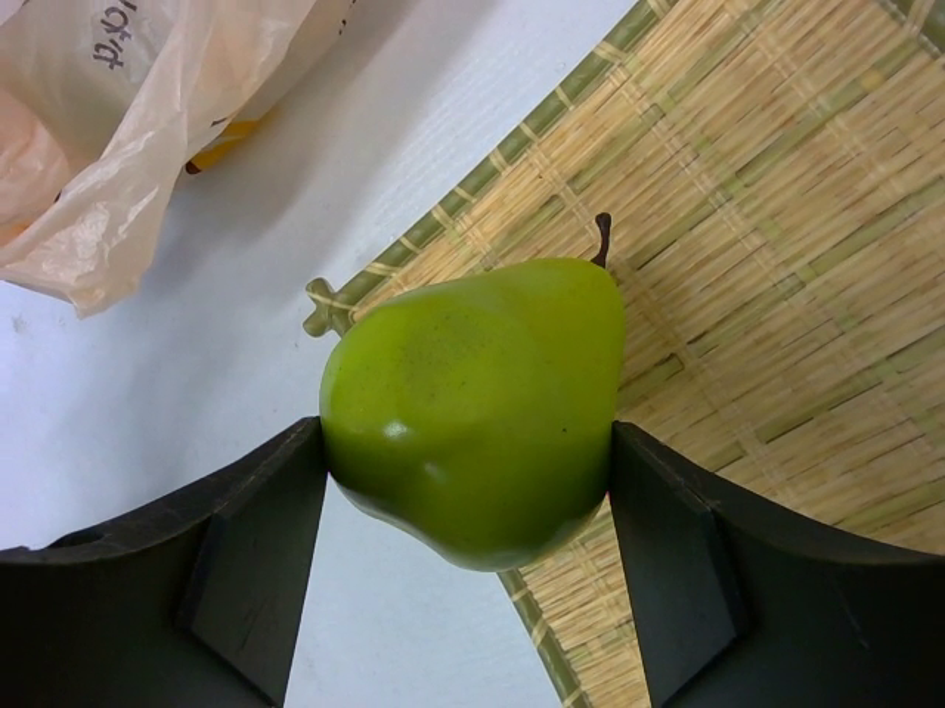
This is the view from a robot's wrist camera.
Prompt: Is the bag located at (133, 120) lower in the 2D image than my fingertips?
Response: No

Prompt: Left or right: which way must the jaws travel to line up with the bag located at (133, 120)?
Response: Left

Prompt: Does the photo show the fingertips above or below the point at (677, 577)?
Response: Above

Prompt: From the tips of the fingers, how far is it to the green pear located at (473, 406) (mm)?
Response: Around 33 mm

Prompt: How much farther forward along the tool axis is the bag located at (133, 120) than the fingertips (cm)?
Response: Around 11.0 cm

